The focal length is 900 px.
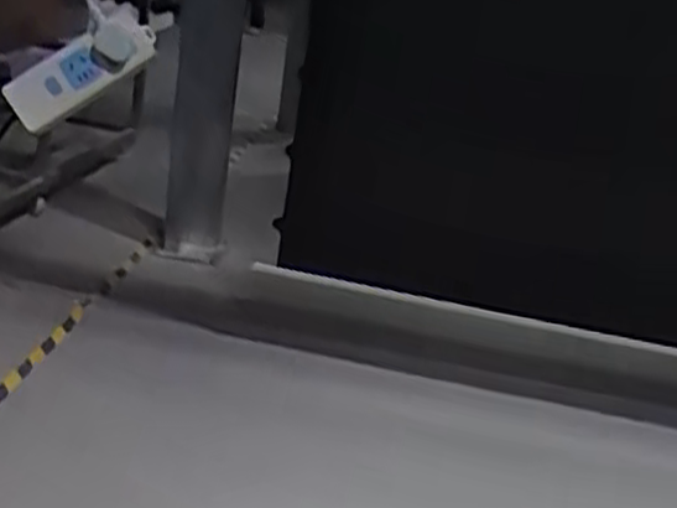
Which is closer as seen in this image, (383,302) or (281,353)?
(383,302)

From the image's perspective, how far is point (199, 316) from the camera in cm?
266.2

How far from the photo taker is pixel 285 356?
2741 millimetres

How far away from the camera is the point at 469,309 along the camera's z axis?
2.615 m

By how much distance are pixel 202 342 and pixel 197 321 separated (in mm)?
78

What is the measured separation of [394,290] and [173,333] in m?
0.663

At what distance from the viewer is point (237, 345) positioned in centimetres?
257.3

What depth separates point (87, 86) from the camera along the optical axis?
0.895 m

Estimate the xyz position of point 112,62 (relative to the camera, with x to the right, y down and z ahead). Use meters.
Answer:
(-0.216, -0.182, 0.867)

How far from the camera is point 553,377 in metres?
2.776

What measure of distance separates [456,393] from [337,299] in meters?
0.417

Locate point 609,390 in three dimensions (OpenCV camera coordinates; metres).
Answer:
(0.829, 0.419, 2.742)

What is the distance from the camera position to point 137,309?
2.773m

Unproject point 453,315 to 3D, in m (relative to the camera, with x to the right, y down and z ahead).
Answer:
(0.340, 0.181, 2.657)

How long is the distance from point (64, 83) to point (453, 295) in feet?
5.657

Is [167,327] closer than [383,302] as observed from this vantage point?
No

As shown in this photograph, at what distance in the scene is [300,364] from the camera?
2729 millimetres

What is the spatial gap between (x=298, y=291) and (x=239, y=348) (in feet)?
0.768

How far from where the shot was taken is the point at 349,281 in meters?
2.438

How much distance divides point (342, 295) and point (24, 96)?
5.394 feet
